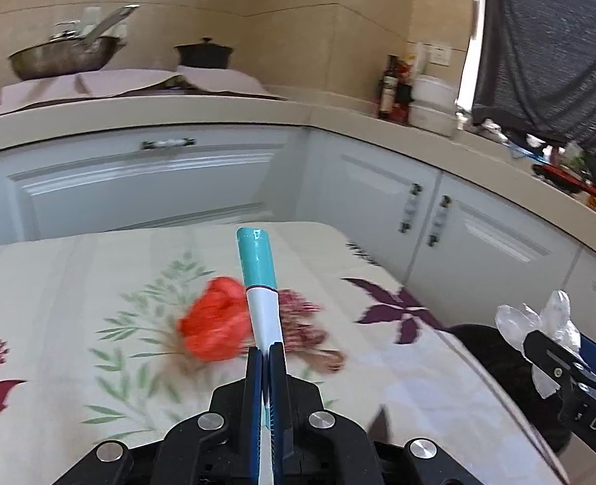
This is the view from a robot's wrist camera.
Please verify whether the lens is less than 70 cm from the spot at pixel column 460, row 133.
No.

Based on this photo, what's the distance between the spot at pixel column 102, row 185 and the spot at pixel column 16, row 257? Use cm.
Between the spot at pixel column 102, row 185 and the spot at pixel column 16, row 257, the distance is 28.8 cm.

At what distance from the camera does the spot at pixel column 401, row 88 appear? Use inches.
The spot at pixel column 401, row 88 has a depth from the camera of 39.8 in.

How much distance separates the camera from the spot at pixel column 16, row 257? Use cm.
Seen from the camera, the spot at pixel column 16, row 257 lies at a depth of 30.4 cm.

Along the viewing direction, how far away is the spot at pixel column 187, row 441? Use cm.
The camera is separated from the spot at pixel column 187, row 441 by 6.4 cm.

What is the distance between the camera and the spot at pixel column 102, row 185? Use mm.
The spot at pixel column 102, row 185 lies at roughly 559 mm from the camera.

